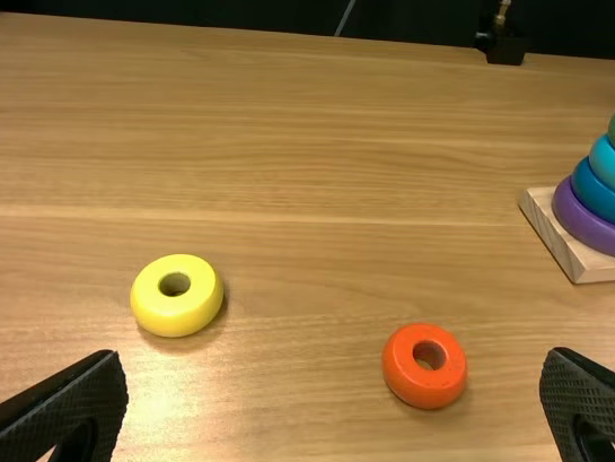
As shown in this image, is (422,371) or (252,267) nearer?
(422,371)

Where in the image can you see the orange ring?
(410, 382)

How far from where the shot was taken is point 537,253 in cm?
30.3

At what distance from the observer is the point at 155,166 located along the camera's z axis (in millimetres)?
344

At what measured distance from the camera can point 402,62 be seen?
1.717ft

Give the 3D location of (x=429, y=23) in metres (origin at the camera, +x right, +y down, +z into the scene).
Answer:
(0.170, -0.291, 0.603)

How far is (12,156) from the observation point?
341 mm

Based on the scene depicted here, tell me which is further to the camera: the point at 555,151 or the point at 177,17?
the point at 177,17

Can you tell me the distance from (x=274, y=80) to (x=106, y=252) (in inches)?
10.50

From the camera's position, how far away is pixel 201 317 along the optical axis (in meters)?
0.234

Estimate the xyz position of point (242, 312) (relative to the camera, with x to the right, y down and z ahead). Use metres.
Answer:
(-0.037, 0.046, 0.253)

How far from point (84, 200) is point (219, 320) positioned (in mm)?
142

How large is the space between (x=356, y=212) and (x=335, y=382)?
134 millimetres

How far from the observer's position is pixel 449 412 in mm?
216

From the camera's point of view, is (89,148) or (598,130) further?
(598,130)

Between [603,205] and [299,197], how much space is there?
0.202 meters

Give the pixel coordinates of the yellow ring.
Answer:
(157,306)

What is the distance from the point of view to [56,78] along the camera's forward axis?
433 mm

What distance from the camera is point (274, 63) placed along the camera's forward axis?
493 millimetres
